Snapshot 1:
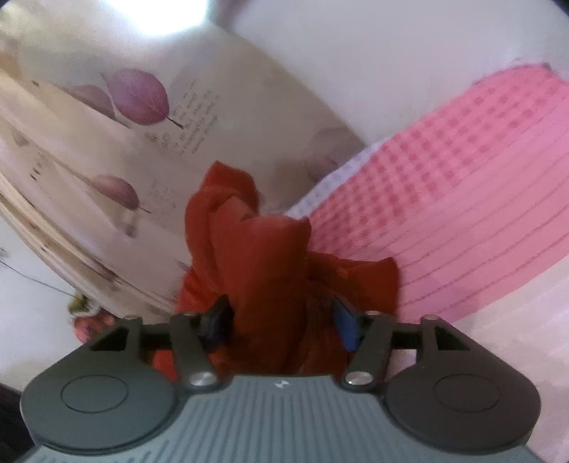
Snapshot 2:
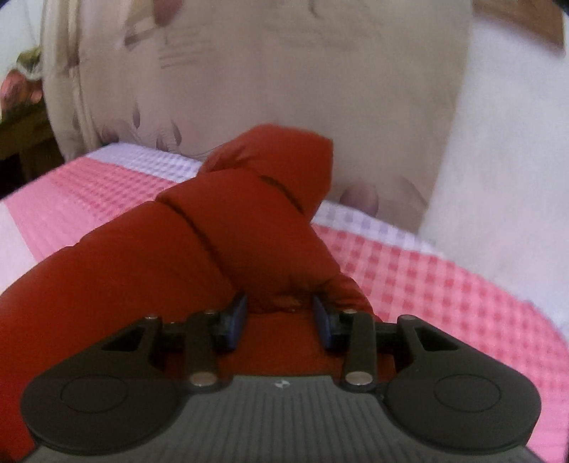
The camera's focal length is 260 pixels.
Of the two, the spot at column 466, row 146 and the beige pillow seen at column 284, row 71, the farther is the beige pillow seen at column 284, row 71.
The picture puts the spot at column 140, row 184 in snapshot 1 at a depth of 51 centimetres.
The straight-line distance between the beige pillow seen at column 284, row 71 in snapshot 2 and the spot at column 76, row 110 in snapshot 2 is 75 centimetres.
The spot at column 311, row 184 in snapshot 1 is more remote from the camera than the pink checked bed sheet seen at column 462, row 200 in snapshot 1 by 28 centimetres.
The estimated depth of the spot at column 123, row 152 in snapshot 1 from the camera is 45 centimetres.
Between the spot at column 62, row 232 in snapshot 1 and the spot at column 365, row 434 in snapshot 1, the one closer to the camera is the spot at column 365, row 434 in snapshot 1.
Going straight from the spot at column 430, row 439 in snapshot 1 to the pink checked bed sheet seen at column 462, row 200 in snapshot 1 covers 22 centimetres.
